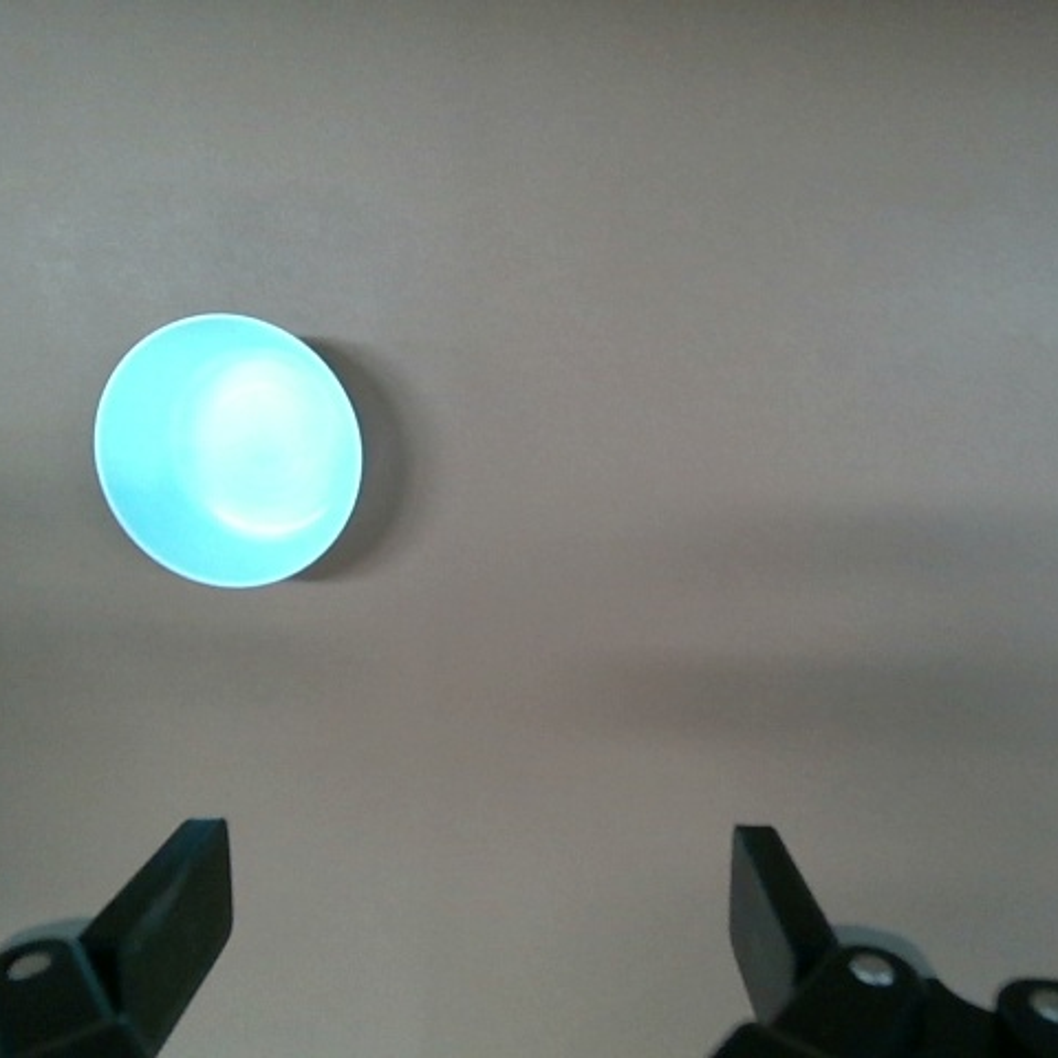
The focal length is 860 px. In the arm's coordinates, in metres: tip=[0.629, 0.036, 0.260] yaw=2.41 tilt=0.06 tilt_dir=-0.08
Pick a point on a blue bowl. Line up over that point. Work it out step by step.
Blue bowl: at (228, 446)
Spot straight below the gripper: (544, 571)
Error right in the picture ≈ -0.153 m
Error up in the picture ≈ 0.064 m
Picture right, in the arm's axes = (cos(yaw), sin(yaw)) = (cos(2.41), sin(2.41)) = (-0.744, 0.668)
Picture up, in the arm's axes = (-sin(yaw), cos(yaw)) = (-0.668, -0.744)
Move = error right · picture right + error up · picture up = -0.153 · (-0.744, 0.668) + 0.064 · (-0.668, -0.744) = (0.071, -0.150) m
Target = tip + move = (0.629, 0.036) + (0.071, -0.150) = (0.700, -0.114) m
Distance to move = √(0.071² + (-0.150)²) = 0.166 m
Already lined up (within 0.02 m)? 0.166 ≥ 0.02, so no
